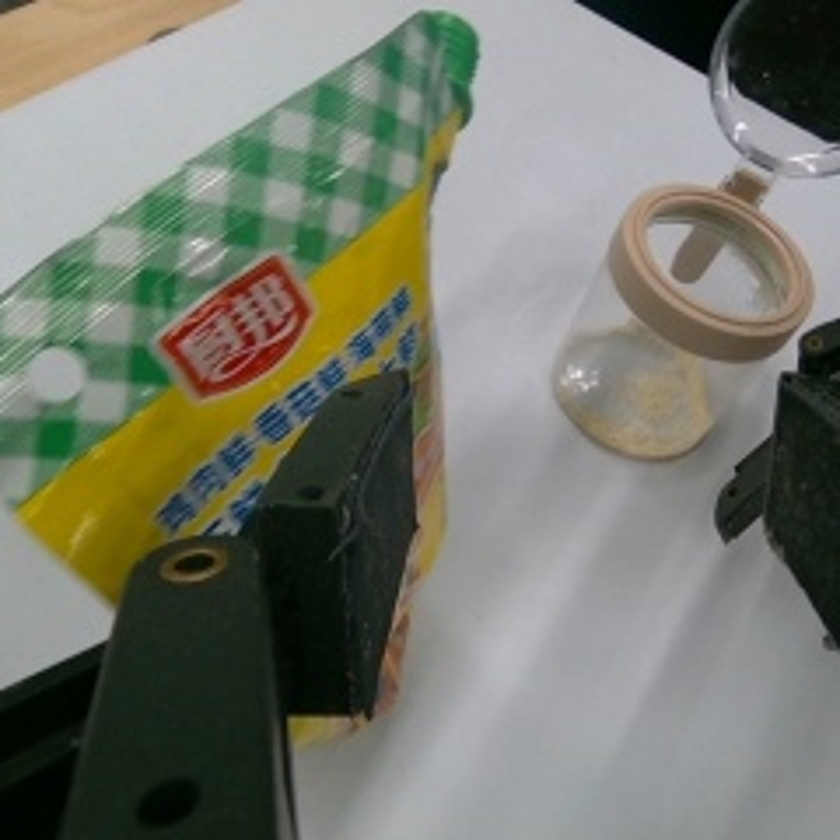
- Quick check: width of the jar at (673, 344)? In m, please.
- 0.071m
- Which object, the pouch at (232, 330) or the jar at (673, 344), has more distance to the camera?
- the jar
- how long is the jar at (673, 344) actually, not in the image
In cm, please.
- 11.7cm
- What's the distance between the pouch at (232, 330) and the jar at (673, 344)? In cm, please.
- 19.4cm
